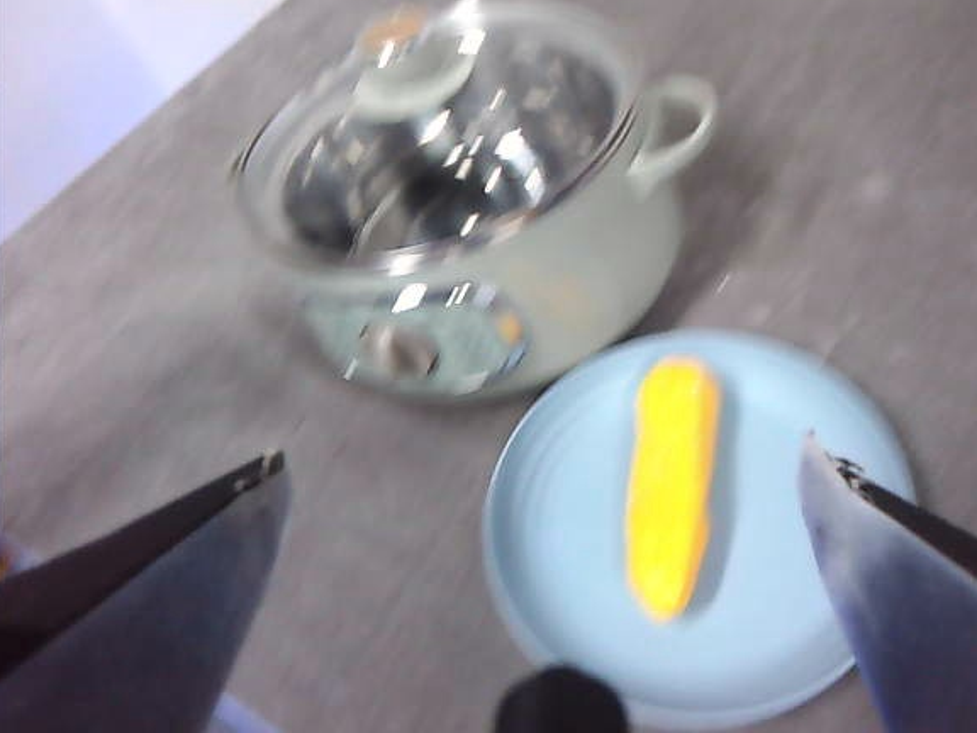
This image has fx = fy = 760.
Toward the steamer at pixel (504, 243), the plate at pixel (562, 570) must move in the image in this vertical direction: up.
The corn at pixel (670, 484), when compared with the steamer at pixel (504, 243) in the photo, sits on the right.
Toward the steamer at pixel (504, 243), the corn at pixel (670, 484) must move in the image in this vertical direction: up.
